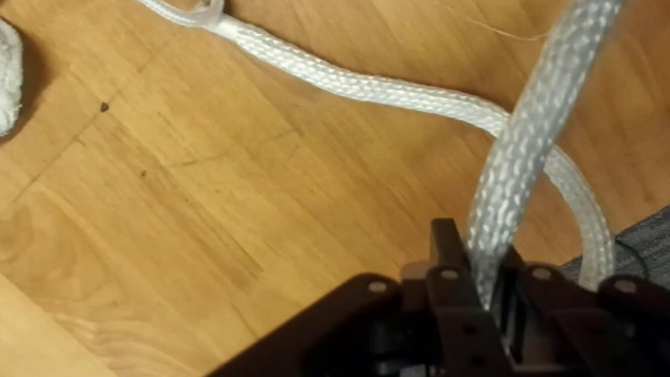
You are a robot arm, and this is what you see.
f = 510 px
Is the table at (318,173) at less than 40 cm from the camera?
yes
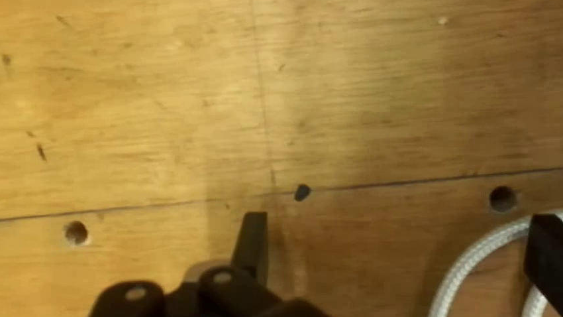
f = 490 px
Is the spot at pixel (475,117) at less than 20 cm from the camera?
yes
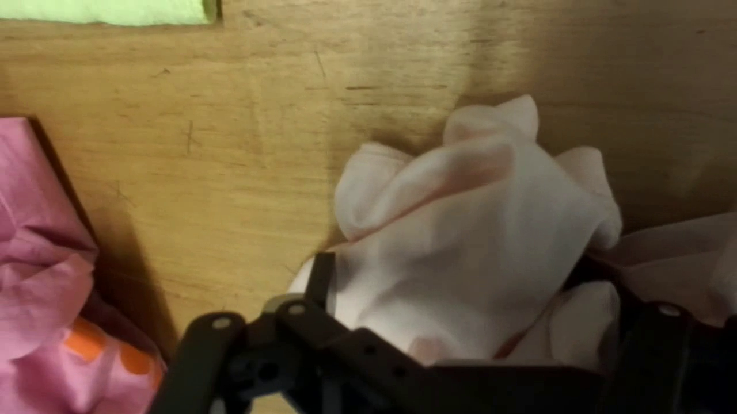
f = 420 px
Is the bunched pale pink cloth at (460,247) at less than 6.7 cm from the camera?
no
